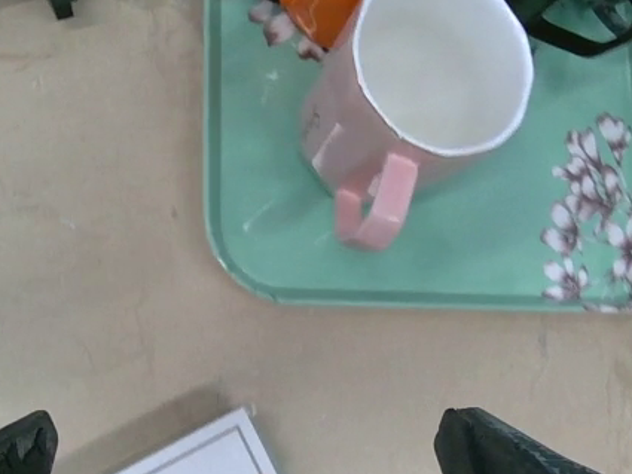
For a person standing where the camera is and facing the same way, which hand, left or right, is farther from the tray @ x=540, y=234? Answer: Left
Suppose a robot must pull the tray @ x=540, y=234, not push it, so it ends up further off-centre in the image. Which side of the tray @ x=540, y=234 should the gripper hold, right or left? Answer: Right
